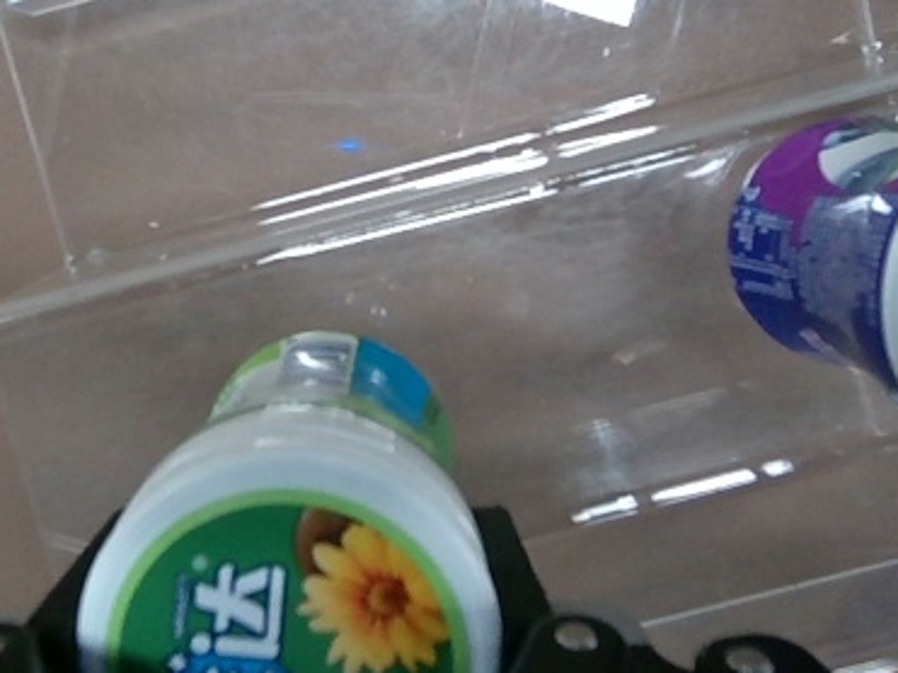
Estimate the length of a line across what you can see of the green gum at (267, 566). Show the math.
Actual size ≈ 5.1 cm
Endpoints: (93, 566), (487, 566)
Size in the image = 487 − 93 = 394 px
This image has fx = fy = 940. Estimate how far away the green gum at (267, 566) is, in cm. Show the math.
Depth = focal length × actual size ÷ size in the image = 940 × 5.1 ÷ 394 = 12.2 cm
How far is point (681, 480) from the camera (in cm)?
28.8
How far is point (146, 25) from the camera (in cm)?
28.1
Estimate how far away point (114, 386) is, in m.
0.287
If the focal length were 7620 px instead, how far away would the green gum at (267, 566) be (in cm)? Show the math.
Depth = focal length × actual size ÷ size in the image = 7620 × 5.1 ÷ 394 = 98.6 cm
